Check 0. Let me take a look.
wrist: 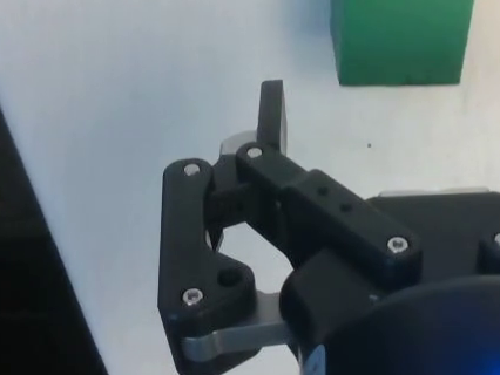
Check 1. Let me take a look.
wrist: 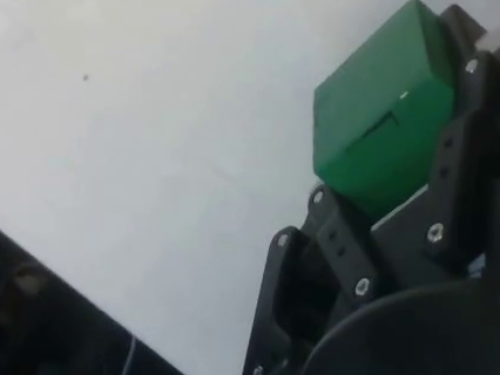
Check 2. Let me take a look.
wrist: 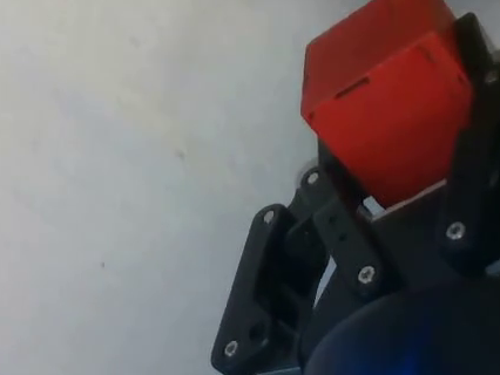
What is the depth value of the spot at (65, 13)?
362 millimetres
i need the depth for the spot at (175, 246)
451 millimetres
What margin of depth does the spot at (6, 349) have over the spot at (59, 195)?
109 millimetres
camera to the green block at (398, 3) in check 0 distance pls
260 millimetres
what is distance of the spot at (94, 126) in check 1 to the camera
429 millimetres
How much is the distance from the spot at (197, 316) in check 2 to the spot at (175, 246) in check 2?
66 millimetres
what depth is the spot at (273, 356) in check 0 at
484 millimetres
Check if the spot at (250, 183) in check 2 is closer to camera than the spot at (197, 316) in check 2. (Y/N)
Y
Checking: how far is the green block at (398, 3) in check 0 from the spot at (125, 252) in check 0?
231 millimetres
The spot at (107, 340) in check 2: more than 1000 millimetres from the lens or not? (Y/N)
N
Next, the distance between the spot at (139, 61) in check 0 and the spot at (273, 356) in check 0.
237 millimetres
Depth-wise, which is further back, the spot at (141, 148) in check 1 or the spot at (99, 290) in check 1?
The spot at (99, 290) in check 1
